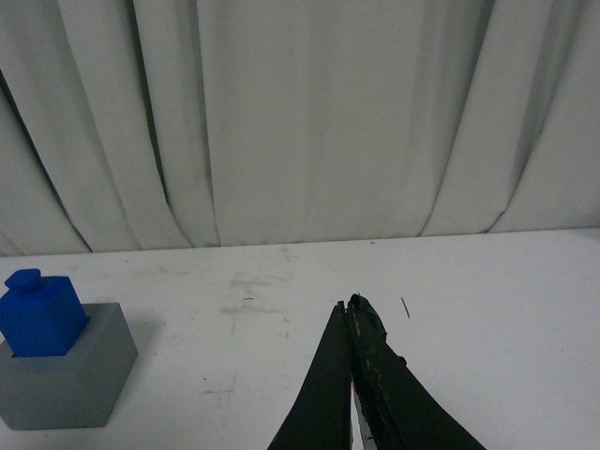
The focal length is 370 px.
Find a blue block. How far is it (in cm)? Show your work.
Pixel: (42, 314)
Edges: (44, 277), (44, 355)
Apparent size = 355 - 277 = 78 px
Real size: about 7.1 cm
Distance = focal length * real size / apparent size = 370 * 7.1 / 78 = 33.7 cm
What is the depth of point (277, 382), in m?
0.396
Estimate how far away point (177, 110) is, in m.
0.466
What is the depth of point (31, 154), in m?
0.497
